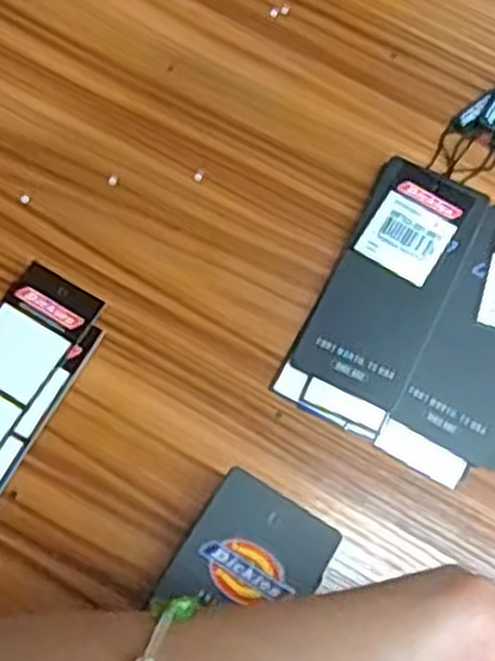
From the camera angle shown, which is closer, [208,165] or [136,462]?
[136,462]

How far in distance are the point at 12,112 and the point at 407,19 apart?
200 mm

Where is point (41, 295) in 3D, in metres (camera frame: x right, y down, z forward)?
(-0.087, -0.015, 0.378)

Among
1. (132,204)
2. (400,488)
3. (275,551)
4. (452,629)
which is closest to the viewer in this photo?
(452,629)

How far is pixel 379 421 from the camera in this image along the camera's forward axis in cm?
37.3

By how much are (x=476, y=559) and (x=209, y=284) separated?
16.2 centimetres

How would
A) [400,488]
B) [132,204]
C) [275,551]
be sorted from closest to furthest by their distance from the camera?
1. [275,551]
2. [400,488]
3. [132,204]

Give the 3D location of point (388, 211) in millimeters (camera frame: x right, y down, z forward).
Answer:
(63, -54, 390)

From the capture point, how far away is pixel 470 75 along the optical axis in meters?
0.42

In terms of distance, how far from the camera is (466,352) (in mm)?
377

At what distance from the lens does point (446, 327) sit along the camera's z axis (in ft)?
1.24

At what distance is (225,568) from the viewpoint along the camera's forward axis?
12.89 inches

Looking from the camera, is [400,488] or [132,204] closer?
[400,488]

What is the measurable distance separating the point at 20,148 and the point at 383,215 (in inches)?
6.81

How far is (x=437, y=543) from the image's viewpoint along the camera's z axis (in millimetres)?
359

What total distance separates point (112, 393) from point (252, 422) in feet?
0.20

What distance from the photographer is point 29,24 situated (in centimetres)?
43.6

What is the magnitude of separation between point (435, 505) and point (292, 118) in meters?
0.19

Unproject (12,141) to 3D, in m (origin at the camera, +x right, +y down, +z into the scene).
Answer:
(-0.110, -0.089, 0.418)

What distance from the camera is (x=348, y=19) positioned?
1.425ft

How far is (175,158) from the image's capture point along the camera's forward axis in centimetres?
41.5

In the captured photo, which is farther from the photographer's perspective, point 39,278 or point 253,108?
point 253,108

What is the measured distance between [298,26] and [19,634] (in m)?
0.31
